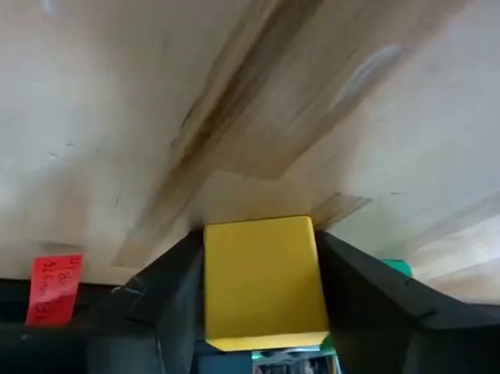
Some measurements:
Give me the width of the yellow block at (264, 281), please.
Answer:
29 mm
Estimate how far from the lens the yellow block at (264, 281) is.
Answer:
91 mm
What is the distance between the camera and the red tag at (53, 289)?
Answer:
118 mm
